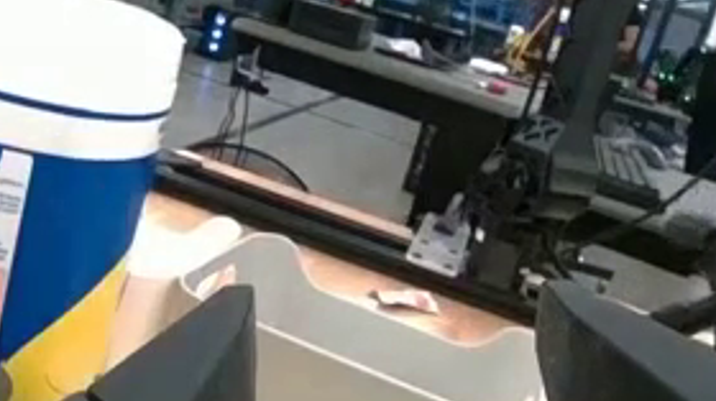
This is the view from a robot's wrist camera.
Pixel 489,381 appears at a camera distance of 48.0cm.
In camera coordinates, pixel 484,8 has a depth of 449.0cm.
Behind pixel 195,358, at a greater camera distance, sits pixel 566,105, by 63.1cm.
Compared with pixel 213,351, pixel 407,376 is farther from the lens by 41.7cm.
In camera coordinates, pixel 397,254 has a depth of 79.4cm.
